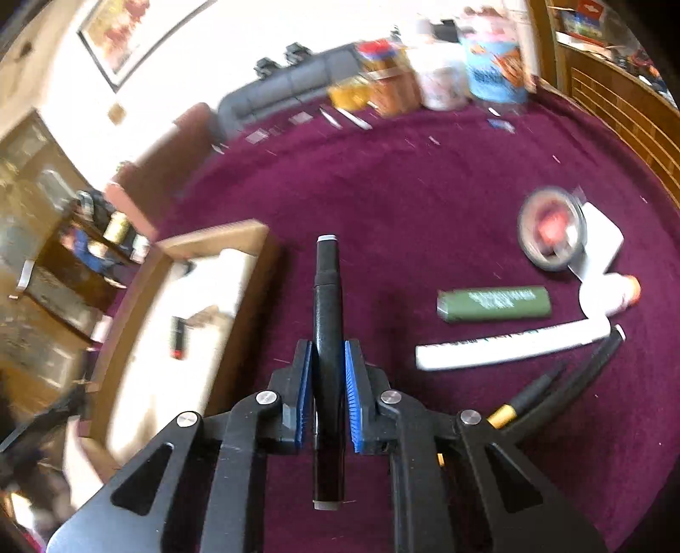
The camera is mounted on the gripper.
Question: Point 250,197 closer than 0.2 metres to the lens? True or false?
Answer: False

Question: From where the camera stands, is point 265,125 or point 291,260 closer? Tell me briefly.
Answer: It looks like point 291,260 is nearer.

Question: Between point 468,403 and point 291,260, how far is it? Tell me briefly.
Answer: About 0.190 metres.

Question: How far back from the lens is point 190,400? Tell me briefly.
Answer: Approximately 0.189 metres.

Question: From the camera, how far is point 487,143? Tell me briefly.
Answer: 0.242 metres.

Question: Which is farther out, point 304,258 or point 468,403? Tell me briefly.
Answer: It's point 304,258.

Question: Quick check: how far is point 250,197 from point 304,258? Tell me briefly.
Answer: It comes to 0.179 metres.

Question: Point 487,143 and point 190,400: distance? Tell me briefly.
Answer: About 0.419 metres apart.

